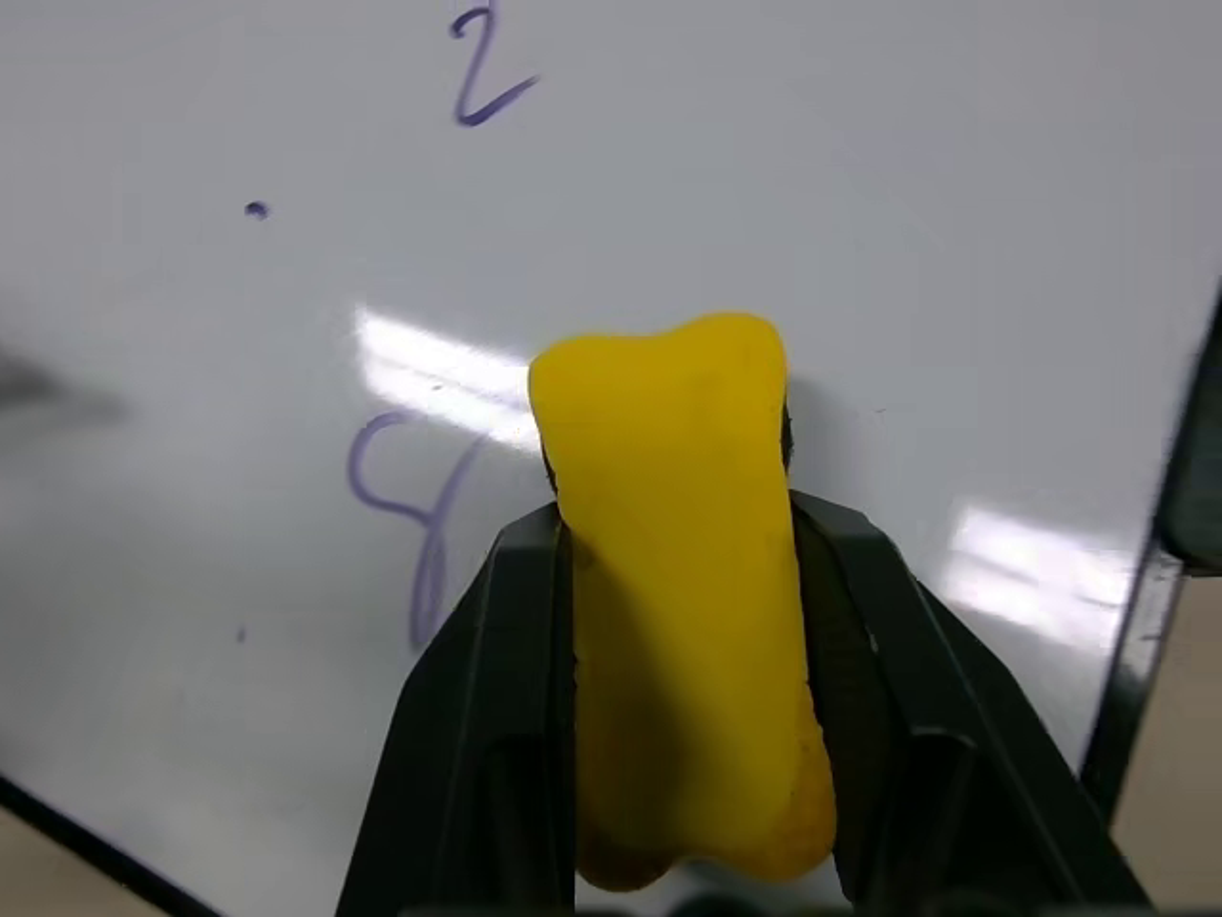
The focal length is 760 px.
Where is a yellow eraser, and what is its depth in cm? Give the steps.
Position in the image: (701, 759)
Opposite edges: (654, 337), (708, 857)
Apparent size = sqrt((708 - 654)^2 + (857 - 337)^2) = 523 px
Physical size ≈ 6.2 cm
Distance = focal length * physical size / apparent size = 760 * 6.2 / 523 = 9.0 cm
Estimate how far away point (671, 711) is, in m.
0.09
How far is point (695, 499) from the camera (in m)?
0.09
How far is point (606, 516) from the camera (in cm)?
9.1
